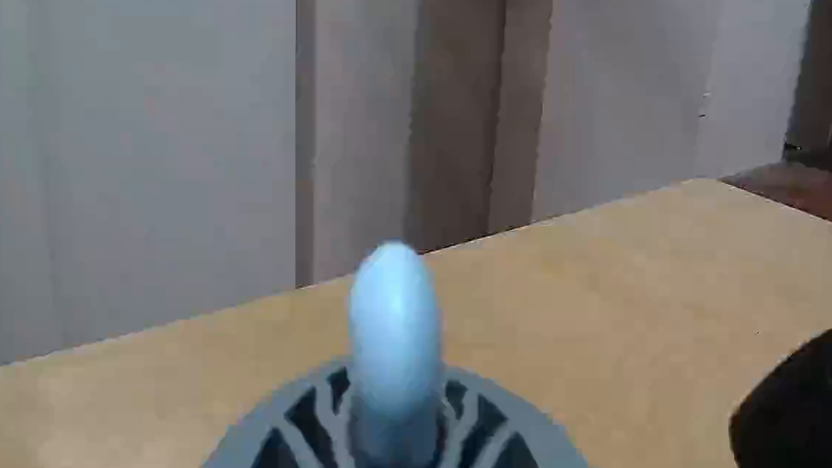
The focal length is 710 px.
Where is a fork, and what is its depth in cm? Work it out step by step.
Location: (392, 344)
Edges: (350, 362), (442, 358)
Size in the image = √((442 - 350)² + (362 - 358)²) = 92 px
Physical size ≈ 1.3 cm
Depth = focal length × physical size / size in the image = 710 × 1.3 / 92 = 10.0 cm
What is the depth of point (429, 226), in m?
2.191
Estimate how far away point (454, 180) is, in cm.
220.4
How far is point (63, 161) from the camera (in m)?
1.318
